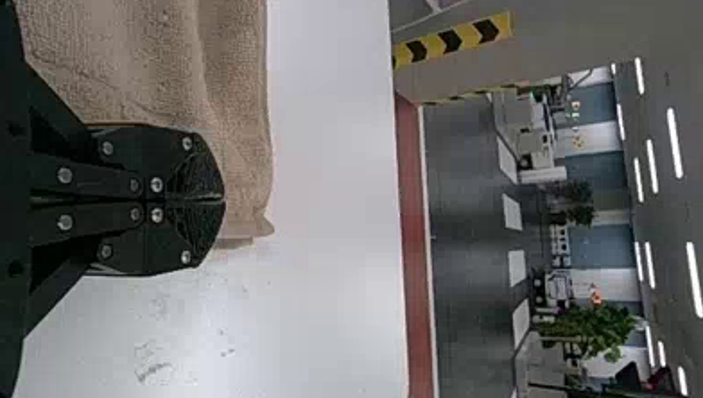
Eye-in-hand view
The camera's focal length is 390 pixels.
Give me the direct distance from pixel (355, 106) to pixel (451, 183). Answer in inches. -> 135.9 in.
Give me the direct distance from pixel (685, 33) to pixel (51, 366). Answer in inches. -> 109.7 in.
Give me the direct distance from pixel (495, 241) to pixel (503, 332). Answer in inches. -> 48.9 in.
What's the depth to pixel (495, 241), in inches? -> 212.6 in.
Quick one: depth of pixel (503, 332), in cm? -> 526.4 cm.
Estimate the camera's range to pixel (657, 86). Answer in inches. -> 304.2 in.
